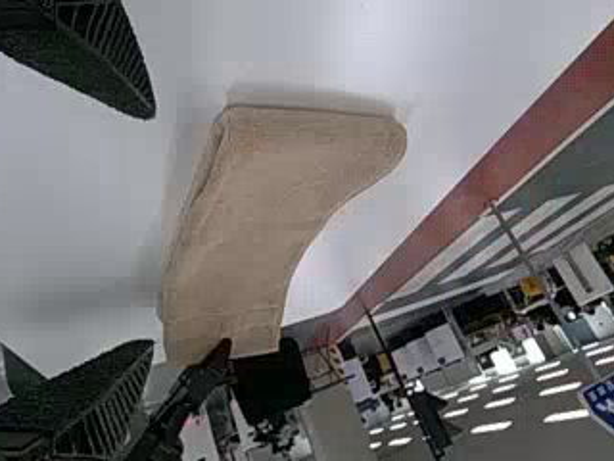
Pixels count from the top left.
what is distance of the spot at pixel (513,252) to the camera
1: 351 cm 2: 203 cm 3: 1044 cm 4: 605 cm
4
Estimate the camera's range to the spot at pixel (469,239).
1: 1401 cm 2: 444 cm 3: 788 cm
2
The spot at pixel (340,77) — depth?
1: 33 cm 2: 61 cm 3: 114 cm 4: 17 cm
1
